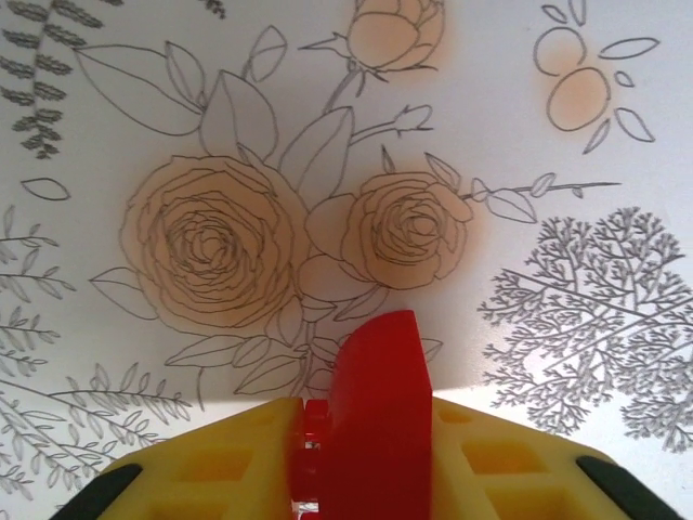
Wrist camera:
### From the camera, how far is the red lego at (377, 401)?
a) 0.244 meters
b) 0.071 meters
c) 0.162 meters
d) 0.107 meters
b

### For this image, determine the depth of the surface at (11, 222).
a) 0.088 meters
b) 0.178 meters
a

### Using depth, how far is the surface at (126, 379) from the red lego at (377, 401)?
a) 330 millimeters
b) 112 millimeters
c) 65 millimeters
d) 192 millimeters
c

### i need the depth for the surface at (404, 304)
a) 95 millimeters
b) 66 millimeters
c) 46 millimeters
a

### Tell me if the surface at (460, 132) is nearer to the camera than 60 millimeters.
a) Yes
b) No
b

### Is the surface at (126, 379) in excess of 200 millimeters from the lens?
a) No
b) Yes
a

